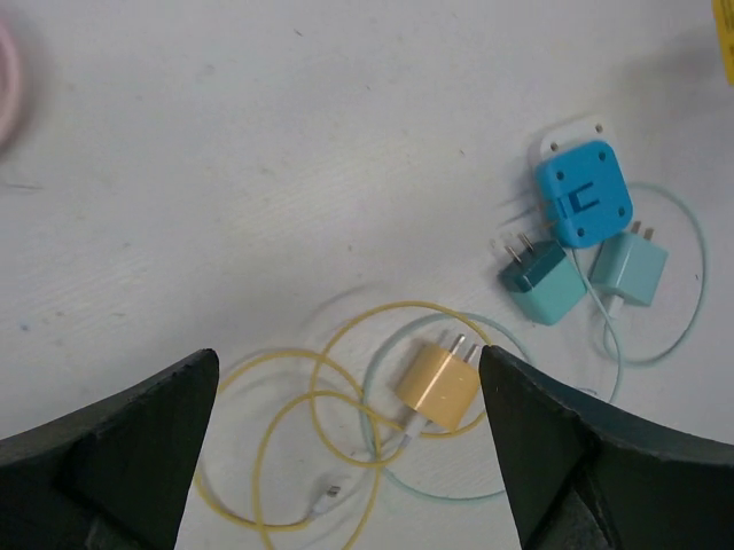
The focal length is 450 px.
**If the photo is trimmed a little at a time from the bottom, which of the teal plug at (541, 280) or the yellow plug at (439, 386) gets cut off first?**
the yellow plug

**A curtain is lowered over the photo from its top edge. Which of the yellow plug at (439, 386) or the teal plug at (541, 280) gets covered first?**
the teal plug

